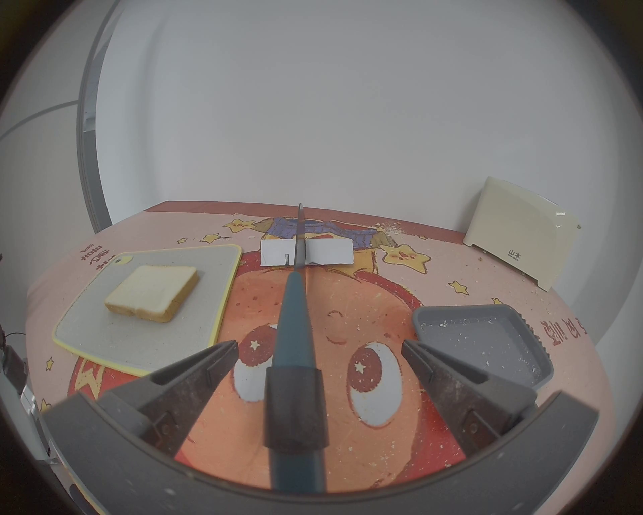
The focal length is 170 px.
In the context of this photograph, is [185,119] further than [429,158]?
Yes

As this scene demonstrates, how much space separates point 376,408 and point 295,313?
8.5 cm

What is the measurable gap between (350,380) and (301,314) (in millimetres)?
68

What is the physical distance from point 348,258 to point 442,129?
388 mm

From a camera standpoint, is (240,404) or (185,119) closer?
(240,404)

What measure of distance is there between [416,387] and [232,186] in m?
0.58

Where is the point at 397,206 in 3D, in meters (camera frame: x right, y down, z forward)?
(0.192, -0.128, 0.404)

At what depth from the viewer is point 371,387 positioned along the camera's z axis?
0.330 feet

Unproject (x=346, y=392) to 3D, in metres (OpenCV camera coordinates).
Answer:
(0.017, 0.090, 0.098)

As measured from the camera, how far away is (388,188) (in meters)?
0.39

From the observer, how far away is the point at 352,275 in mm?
211

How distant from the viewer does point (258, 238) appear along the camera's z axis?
0.28 meters

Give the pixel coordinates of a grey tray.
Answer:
(482, 338)

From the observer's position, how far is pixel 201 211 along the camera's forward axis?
1.320ft

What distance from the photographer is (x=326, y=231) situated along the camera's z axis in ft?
1.05

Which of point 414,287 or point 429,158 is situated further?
point 429,158

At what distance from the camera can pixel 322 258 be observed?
212mm

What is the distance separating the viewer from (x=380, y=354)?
0.12m
